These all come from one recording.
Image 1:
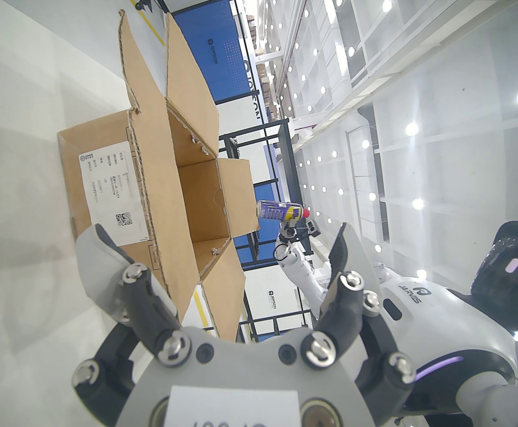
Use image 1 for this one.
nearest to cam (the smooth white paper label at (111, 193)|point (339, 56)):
the smooth white paper label at (111, 193)
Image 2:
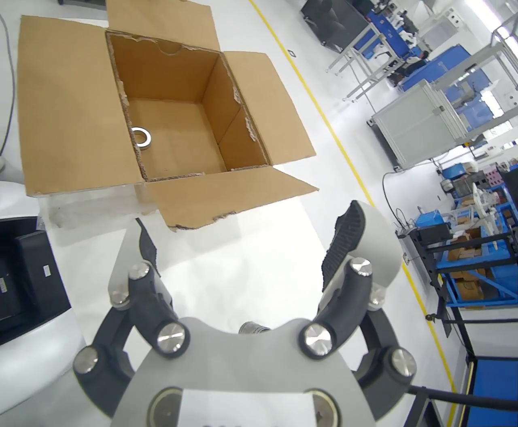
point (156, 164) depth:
1.4 feet
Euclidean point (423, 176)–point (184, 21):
15.7 feet
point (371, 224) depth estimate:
0.3 feet
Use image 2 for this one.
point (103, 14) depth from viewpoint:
4.1 feet
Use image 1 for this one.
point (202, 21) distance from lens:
9.1 feet
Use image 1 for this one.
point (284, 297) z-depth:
11.7 feet
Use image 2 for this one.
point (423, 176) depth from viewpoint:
11.7 feet
